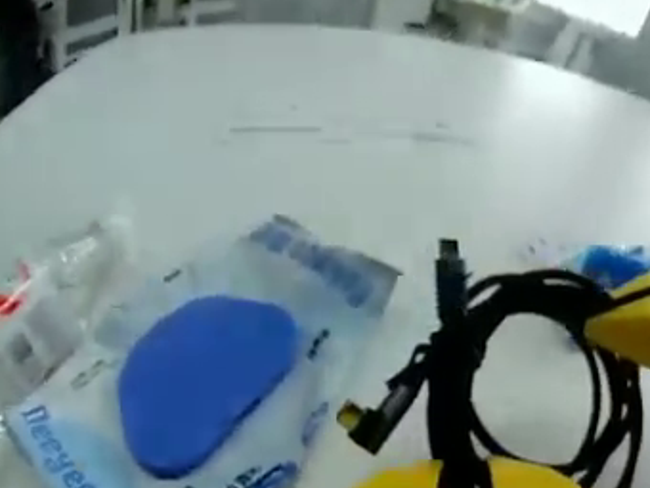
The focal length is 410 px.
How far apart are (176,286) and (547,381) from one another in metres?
0.226

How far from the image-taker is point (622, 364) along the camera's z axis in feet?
0.426

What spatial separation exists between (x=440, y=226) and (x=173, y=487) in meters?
0.255

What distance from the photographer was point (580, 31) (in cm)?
215.0

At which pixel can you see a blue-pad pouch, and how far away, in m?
(194, 393), 0.182 m

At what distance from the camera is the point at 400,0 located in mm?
2605

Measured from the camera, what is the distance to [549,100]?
63.1cm

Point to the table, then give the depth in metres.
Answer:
[280, 123], 0.430 metres

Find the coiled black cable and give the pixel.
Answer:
(536, 393)

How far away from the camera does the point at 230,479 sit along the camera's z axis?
0.155m

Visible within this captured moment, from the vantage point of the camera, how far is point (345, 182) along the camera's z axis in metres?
0.346

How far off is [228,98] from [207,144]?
0.126m

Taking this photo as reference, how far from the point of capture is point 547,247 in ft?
0.971

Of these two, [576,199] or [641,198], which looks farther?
[641,198]

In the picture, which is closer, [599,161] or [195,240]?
[195,240]

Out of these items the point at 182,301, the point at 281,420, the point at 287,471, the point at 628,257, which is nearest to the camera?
the point at 287,471

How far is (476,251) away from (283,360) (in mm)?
169

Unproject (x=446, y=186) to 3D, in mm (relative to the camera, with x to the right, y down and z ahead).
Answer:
(108, -53, 354)

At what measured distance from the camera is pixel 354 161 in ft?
1.230

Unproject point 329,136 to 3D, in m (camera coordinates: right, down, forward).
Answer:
(0.001, -0.109, 0.411)
